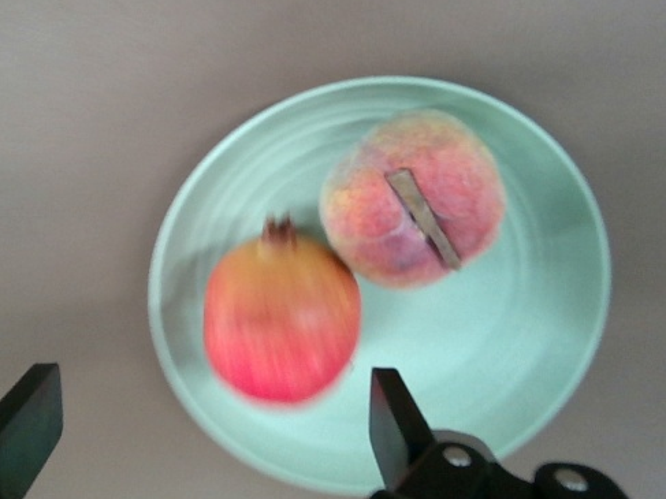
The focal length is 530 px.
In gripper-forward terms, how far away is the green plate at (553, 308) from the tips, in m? 0.106
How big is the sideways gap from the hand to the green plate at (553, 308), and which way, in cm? right 16.7
